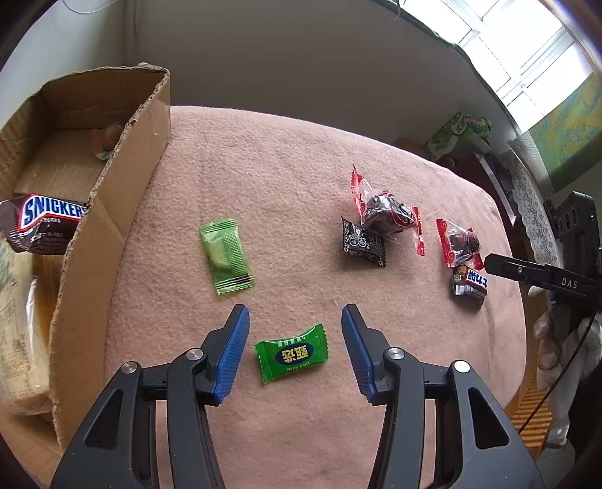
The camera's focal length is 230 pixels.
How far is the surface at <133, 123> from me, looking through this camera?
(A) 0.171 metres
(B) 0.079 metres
B
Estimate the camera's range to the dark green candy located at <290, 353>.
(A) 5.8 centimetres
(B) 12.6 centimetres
B
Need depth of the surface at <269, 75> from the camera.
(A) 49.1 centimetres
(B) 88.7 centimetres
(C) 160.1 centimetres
A
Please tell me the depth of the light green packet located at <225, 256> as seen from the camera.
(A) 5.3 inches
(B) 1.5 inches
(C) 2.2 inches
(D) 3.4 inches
A
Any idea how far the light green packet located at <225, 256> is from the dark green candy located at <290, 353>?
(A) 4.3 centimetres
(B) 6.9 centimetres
B
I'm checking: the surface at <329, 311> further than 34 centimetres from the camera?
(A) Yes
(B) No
B
